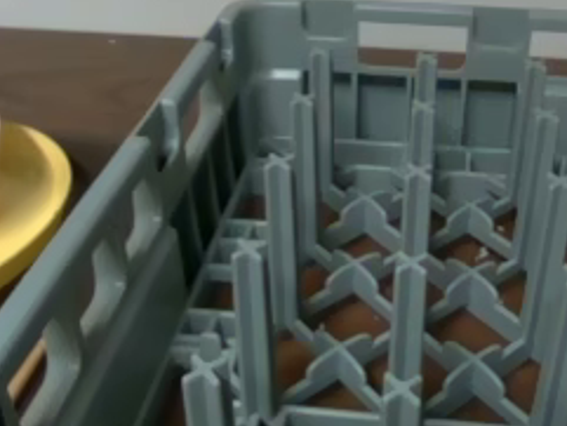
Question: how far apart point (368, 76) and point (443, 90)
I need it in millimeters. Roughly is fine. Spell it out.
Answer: forty-three millimetres

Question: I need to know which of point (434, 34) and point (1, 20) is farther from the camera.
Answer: point (1, 20)

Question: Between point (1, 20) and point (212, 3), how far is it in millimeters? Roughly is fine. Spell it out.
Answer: one hundred eighty-seven millimetres

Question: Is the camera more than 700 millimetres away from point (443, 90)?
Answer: nope

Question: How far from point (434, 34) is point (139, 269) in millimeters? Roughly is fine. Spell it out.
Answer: two hundred twenty millimetres

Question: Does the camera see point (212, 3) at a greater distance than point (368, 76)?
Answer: yep

